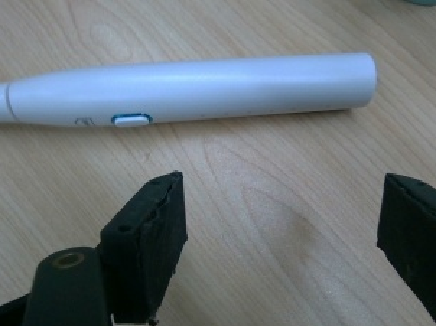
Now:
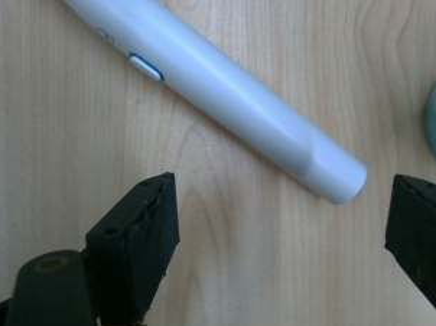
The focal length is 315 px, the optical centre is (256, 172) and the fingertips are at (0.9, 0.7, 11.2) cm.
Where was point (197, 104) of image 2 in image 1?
[192, 116]
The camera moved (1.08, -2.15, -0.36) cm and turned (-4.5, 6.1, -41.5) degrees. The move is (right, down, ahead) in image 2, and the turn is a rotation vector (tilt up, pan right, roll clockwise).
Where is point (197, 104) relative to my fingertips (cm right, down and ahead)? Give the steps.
Same point in image 1: (192, 116)
Lens distortion: small
Corrected for the turn = (192, 116) rotated by (4.5, -6.1, 41.5) degrees = (222, 49)
Shift in y = 49 - 104 = -55 px
Pixels from centre = 49 - 172 = -123 px
Depth = (focal length * move down - pixels from centre * move ahead) / shift = (315 * (-2.15) - (-123) * (-0.36)) / (-55) = (-677.25 - 44.28) / (-55) = -721.53 / (-55) = 13.1 cm
Right of the camera = (x - centre x) * depth / focal length = (197 - 256) * 13.1 / 315 = -2.5 cm
Down from the camera = (y - centre y) * depth / focal length = (104 - 172) * 13.1 / 315 = -2.8 cm
From the fingertips = (right, down, depth) - fingertips = (-2.5, -2.8, 13.1) - (0.9, 0.7, 11.2) = (-3.4, -3.5, 1.9) cm
Would the fingertips close on that exact spot? no
